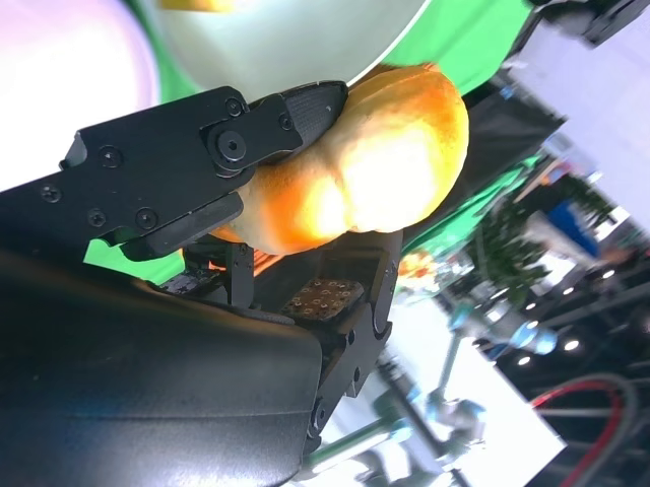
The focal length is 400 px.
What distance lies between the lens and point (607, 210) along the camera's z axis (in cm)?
411.7

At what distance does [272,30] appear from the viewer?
11.09 inches

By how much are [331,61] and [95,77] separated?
15.3 centimetres

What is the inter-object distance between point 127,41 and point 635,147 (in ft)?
9.246

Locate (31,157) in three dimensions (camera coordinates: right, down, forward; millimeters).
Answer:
(-189, -54, 245)

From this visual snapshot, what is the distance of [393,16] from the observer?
10.91 inches

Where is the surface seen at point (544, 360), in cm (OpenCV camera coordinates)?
(280.0, 154.7, 511.5)

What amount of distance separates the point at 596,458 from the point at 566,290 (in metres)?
2.035

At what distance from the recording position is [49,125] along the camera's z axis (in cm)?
23.7

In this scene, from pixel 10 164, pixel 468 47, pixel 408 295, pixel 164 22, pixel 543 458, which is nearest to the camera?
pixel 164 22

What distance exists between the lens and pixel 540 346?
1.162 metres

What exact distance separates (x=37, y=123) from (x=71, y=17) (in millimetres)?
68

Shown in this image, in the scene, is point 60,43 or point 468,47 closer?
point 60,43

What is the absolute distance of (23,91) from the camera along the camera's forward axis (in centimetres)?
21.6

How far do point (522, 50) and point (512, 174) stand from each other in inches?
74.64

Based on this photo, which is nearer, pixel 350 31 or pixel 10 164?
pixel 10 164

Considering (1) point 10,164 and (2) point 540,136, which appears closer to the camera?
(1) point 10,164

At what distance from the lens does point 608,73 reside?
2189 mm

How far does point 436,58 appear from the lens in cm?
51.3

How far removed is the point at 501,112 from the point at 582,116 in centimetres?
174.8

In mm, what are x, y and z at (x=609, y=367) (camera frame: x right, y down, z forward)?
(3366, 1512, 4702)

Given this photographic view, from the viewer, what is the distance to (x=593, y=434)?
4.202 metres

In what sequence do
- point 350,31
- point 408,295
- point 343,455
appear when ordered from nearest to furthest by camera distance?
point 350,31 → point 408,295 → point 343,455
